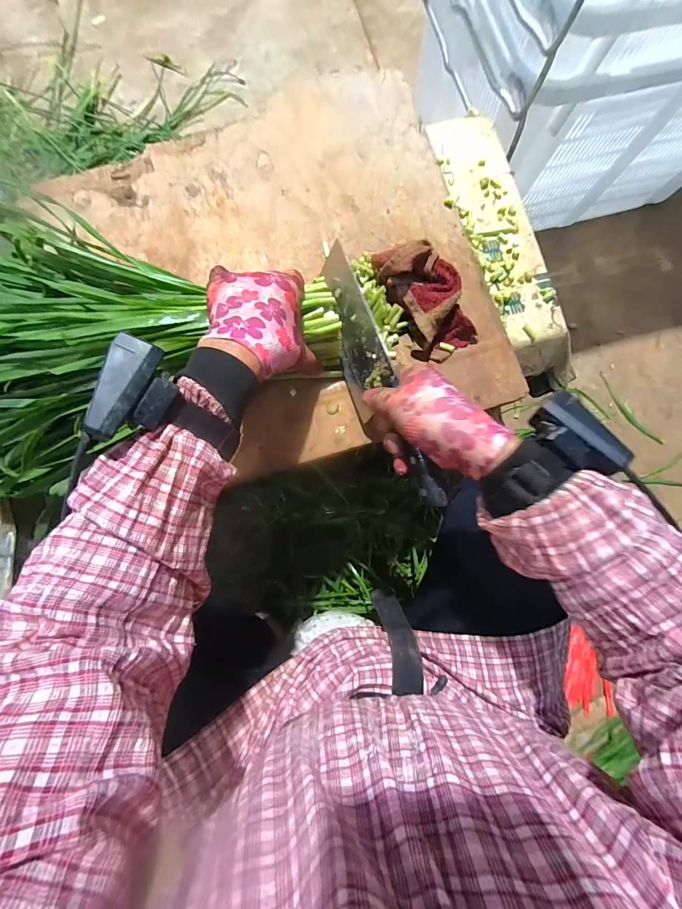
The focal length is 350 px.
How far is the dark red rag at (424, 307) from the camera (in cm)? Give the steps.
Edges: (390, 247), (443, 360)
Real size ≈ 14.3 cm
Apparent size = sqrt((443 - 390)^2 + (360 - 247)^2) = 125 px
Depth = focal length * real size / apparent size = 350 * 14.3 / 125 = 40.0 cm
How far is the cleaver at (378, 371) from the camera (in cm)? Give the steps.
Edges: (331, 245), (442, 508)
Real size ≈ 29.8 cm
Apparent size = sqrt((442 - 331)^2 + (508 - 245)^2) = 285 px
Depth = focal length * real size / apparent size = 350 * 29.8 / 285 = 36.6 cm
